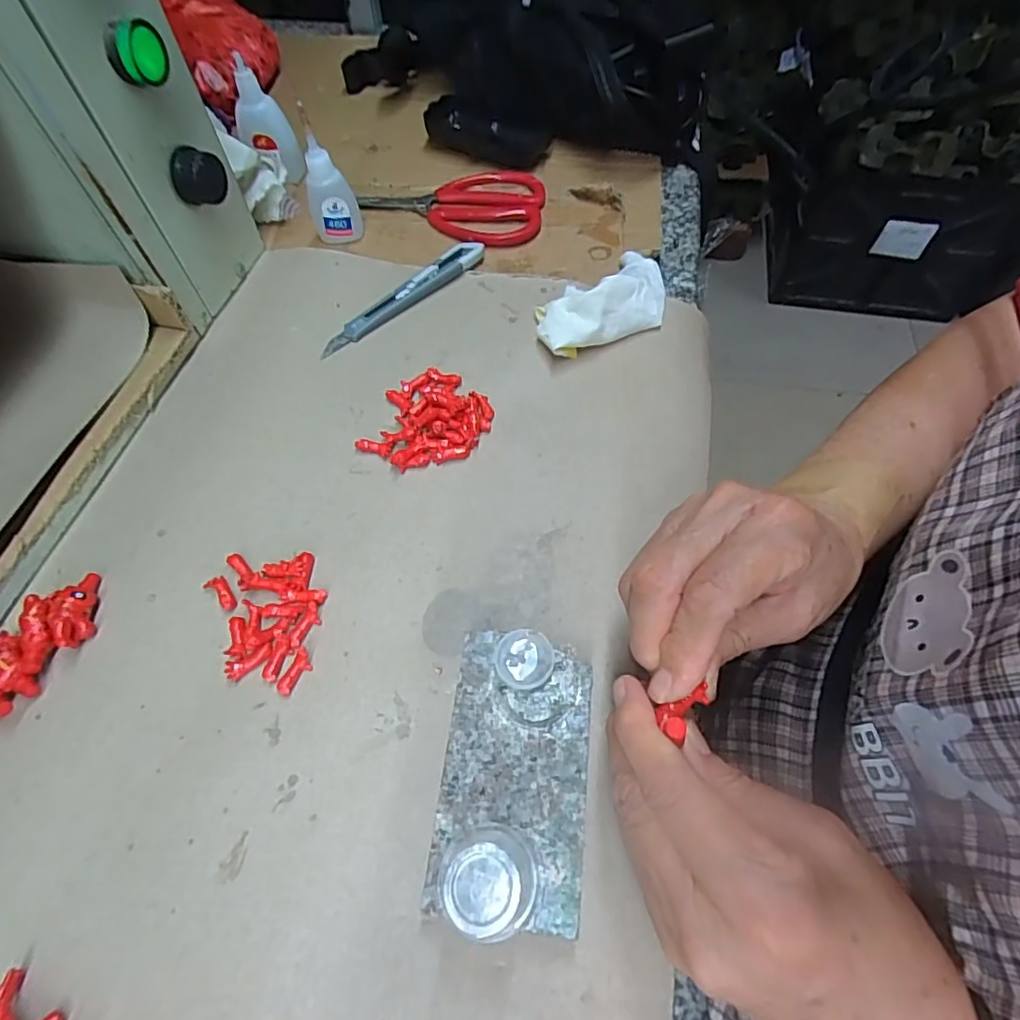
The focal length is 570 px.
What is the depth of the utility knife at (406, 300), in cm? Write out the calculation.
Edges: (323, 349), (485, 247)
Physical size parallel to the image plane ≈ 13.2 cm
Size in the image = √((485 - 323)² + (349 - 247)²) = 191 px
Depth = focal length × physical size / size in the image = 570 × 13.2 / 191 = 39.4 cm
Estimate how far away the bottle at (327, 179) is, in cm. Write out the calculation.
Edges: (298, 102), (346, 244)
Physical size parallel to the image plane ≈ 10.5 cm
Size in the image = √((346 - 298)² + (244 - 102)²) = 150 px
Depth = focal length × physical size / size in the image = 570 × 10.5 / 150 = 39.9 cm
